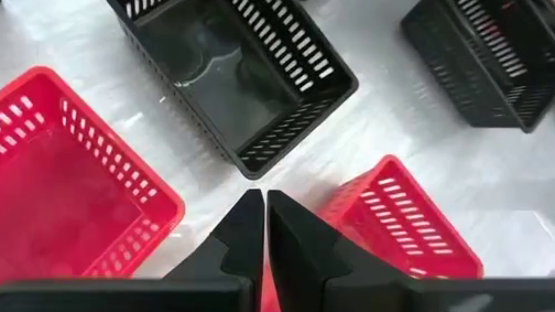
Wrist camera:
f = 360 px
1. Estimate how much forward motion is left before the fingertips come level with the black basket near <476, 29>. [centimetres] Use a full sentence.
The forward distance from the fingertips along the gripper's pointing direction to the black basket near <476, 29> is 30.3 centimetres.
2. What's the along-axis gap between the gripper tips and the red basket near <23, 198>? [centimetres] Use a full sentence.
Looking down the gripper's axis, the fingertips are behind the red basket near <23, 198> by 10.2 centimetres.
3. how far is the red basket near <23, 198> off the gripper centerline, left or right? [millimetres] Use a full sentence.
The left/right displacement of the red basket near <23, 198> relative to the tool tip is 143 millimetres to the left.
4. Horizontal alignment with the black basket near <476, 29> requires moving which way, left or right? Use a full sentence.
To line up with the black basket near <476, 29>, the gripper must shift right.
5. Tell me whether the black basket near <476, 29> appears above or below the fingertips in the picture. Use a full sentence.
The black basket near <476, 29> appears above the fingertips in the picture.
